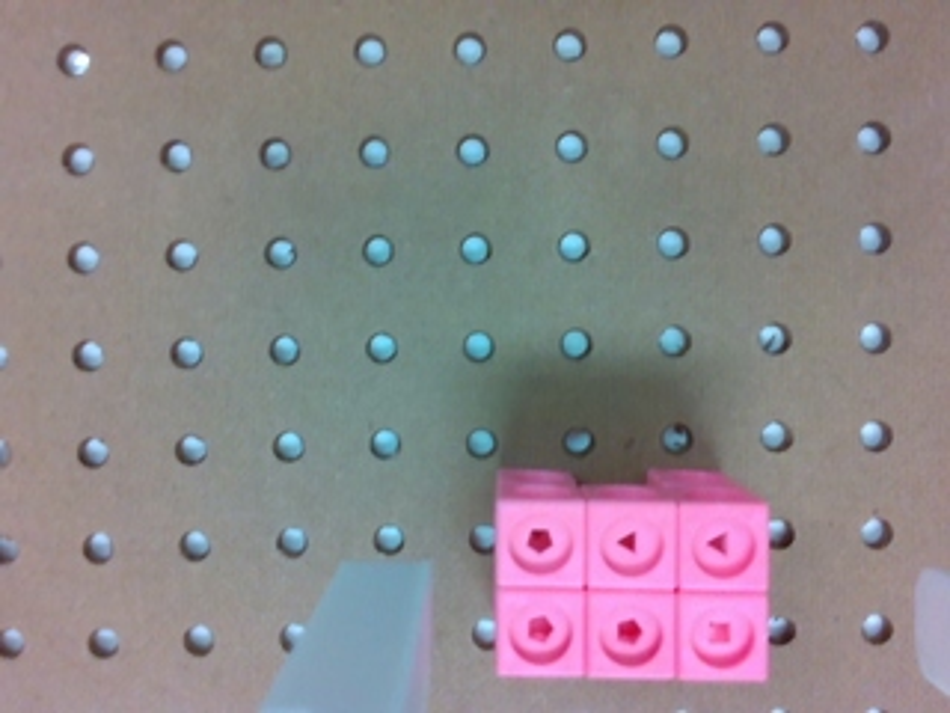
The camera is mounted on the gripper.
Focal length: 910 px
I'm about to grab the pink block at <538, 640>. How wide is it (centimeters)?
Side to side, the width of the pink block at <538, 640> is about 1.8 cm.
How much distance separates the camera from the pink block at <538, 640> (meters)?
The distance from the camera to the pink block at <538, 640> is 0.197 m.
